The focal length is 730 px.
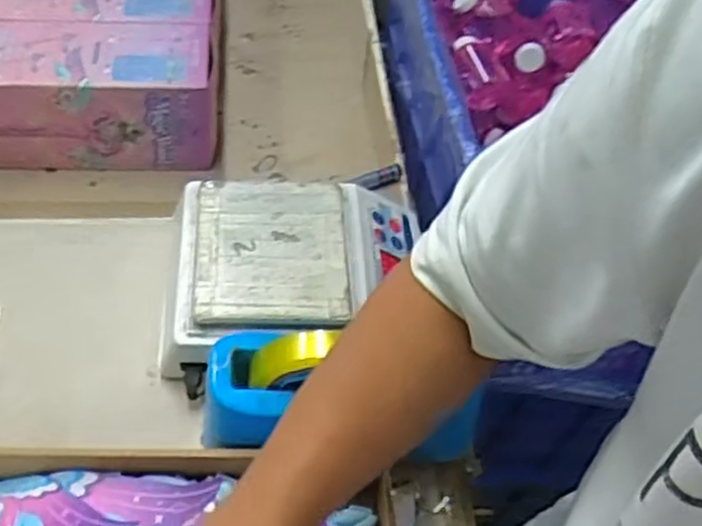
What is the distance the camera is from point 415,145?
2.767 feet

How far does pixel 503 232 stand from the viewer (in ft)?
1.119

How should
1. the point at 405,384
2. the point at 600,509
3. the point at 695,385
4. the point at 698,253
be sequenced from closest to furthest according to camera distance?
the point at 698,253 → the point at 695,385 → the point at 600,509 → the point at 405,384

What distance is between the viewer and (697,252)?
0.831 ft

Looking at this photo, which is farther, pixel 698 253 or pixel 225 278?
pixel 225 278

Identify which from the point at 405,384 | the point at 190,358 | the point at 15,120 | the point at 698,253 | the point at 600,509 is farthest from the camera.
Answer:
the point at 15,120

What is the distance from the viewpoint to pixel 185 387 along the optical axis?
593 mm

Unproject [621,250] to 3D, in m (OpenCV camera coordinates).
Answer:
(0.094, -0.005, 0.275)

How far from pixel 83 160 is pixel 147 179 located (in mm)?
67

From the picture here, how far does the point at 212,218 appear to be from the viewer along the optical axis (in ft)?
2.008

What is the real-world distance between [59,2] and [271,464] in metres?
0.538

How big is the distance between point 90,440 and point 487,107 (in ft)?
2.106

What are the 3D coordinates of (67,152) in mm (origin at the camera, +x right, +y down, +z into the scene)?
(-284, -111, 701)

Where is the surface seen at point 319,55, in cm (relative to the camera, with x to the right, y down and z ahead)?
(-4.2, -25.6, 90.7)

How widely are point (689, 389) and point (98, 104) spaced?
551 millimetres

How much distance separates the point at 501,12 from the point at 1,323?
27.24 inches

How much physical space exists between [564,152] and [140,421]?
420 mm

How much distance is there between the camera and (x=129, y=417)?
583 millimetres

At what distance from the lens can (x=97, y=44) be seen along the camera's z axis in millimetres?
674

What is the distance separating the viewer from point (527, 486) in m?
1.057

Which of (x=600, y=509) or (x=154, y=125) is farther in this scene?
(x=154, y=125)

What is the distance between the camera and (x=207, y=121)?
0.695 metres

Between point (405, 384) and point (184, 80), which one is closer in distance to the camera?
point (405, 384)
